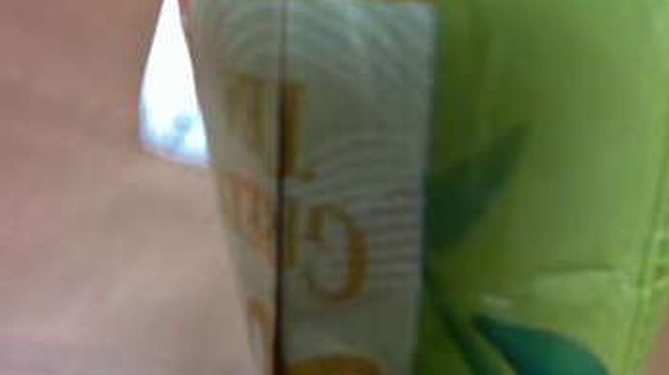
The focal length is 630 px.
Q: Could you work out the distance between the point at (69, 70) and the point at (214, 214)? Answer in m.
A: ~0.105 m
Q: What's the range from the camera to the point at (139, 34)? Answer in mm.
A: ~349 mm
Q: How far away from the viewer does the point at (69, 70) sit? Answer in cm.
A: ~33.8 cm
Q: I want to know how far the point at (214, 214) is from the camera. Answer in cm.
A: ~32.9 cm
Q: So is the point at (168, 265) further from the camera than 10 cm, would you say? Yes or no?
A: Yes
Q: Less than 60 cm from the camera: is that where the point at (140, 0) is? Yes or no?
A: Yes
